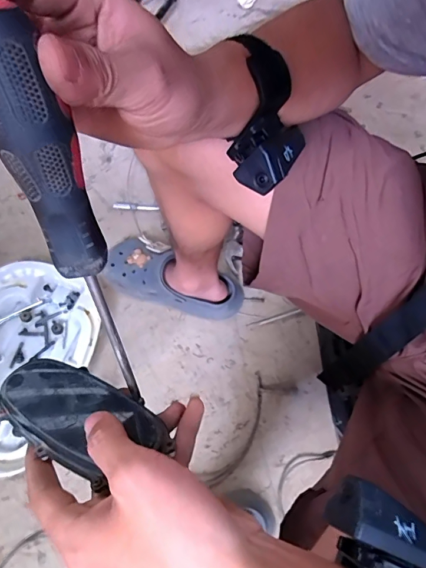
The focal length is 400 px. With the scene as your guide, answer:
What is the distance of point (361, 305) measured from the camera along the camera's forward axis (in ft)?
1.358

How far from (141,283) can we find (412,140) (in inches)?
27.34

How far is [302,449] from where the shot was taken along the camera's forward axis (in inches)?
25.27

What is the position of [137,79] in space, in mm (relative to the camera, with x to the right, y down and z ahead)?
(-32, -87, 176)

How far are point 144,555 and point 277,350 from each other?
0.568 m

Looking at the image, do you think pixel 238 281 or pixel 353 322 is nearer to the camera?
pixel 353 322

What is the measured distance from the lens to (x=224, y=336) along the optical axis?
0.729m

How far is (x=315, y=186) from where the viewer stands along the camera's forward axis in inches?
14.20

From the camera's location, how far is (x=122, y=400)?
248 millimetres

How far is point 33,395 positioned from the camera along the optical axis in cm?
25.1

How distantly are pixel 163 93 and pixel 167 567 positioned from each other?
20.9 centimetres

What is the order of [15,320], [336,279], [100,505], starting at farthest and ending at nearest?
[15,320] → [336,279] → [100,505]

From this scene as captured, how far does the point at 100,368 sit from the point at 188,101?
0.582 meters

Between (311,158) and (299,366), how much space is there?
438mm

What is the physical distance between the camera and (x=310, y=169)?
0.358 meters

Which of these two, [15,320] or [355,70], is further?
[15,320]

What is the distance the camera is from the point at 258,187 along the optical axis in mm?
295

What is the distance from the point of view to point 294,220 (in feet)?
1.260

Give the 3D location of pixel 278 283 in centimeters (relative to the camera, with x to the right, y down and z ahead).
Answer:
(7.6, 0.2, 45.9)

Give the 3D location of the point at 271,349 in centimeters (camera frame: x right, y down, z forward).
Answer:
(10.7, 12.2, 71.4)

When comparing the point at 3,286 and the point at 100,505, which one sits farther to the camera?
the point at 3,286

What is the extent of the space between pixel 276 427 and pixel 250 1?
111.3 cm

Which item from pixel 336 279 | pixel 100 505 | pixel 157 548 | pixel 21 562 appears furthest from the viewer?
pixel 21 562
